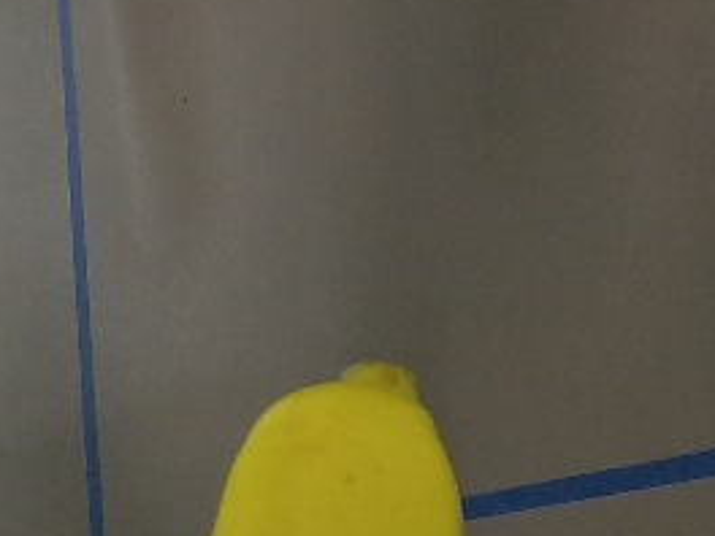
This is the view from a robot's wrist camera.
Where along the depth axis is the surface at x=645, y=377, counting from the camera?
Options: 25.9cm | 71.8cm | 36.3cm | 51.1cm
51.1cm
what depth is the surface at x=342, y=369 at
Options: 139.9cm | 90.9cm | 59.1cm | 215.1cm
59.1cm
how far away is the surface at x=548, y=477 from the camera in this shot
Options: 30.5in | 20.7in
20.7in
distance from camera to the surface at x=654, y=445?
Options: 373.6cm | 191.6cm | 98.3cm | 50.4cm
50.4cm
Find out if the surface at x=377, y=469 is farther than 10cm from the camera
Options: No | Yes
Yes
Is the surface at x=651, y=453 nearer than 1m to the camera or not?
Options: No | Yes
Yes
